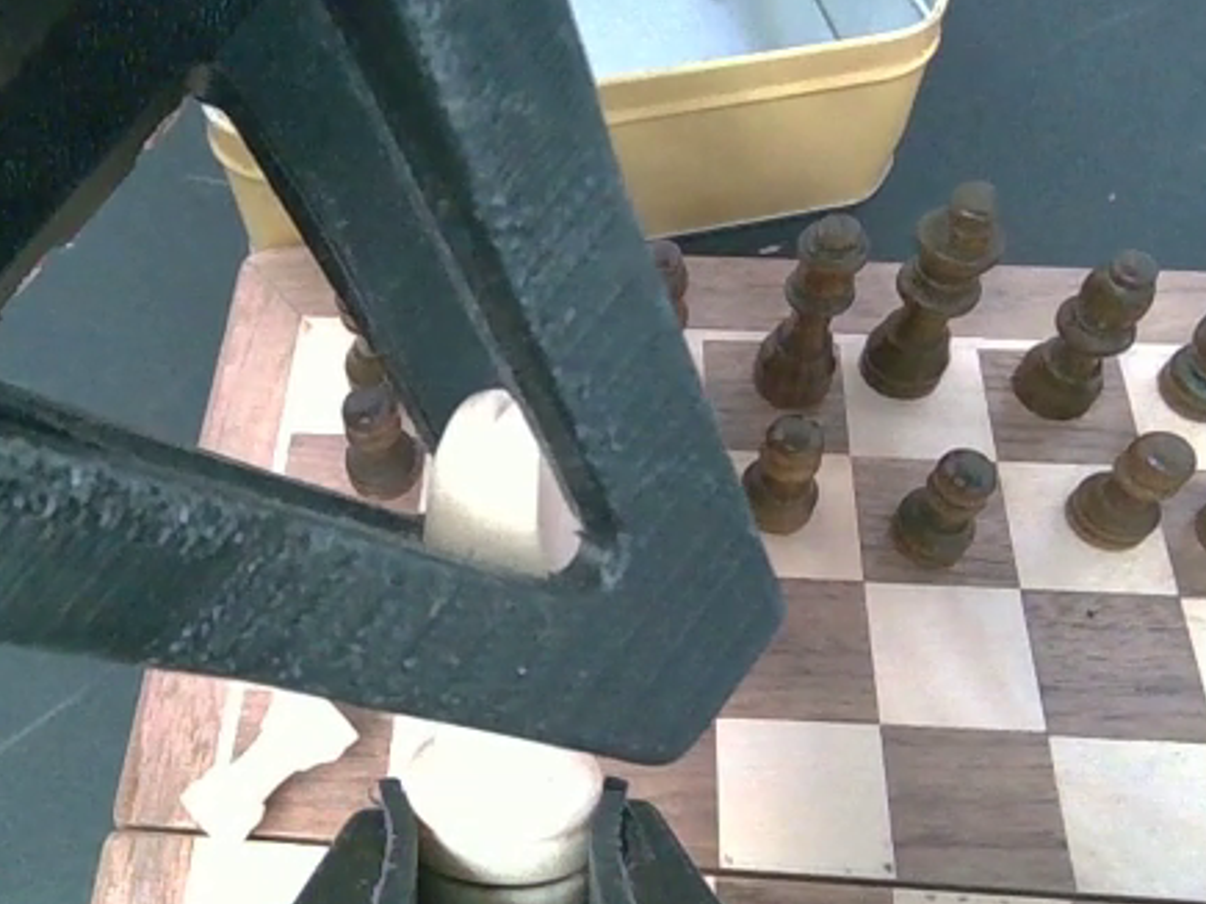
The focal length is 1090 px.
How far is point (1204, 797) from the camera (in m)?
0.193
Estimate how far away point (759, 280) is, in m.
0.257
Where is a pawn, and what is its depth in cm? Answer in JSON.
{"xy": [1116, 507], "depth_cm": 21.0}
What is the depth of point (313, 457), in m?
0.239
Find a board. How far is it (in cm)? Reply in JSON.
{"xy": [1022, 805], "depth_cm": 19.4}
